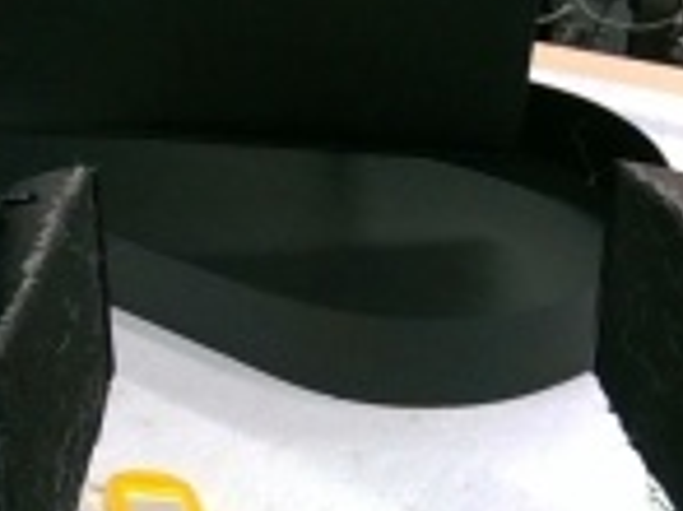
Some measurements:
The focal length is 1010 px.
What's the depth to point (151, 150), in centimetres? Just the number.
40.2

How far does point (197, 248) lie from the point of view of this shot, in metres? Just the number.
0.342

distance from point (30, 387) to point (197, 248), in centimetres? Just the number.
25.9

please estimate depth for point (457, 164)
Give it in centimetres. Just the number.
38.3

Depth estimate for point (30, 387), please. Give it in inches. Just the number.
3.3

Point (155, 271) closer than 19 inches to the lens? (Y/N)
Y.

